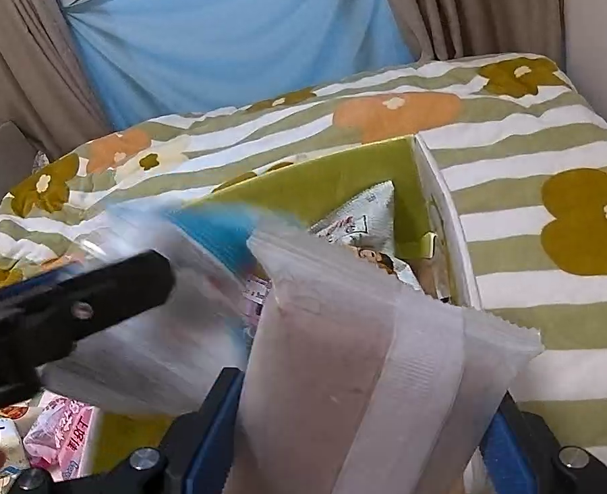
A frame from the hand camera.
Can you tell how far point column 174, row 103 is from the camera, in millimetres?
1573
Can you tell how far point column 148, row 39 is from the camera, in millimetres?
1395
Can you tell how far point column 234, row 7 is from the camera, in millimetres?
1310
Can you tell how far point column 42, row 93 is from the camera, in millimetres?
1363
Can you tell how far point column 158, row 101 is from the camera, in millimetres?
1579
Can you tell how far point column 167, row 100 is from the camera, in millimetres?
1574
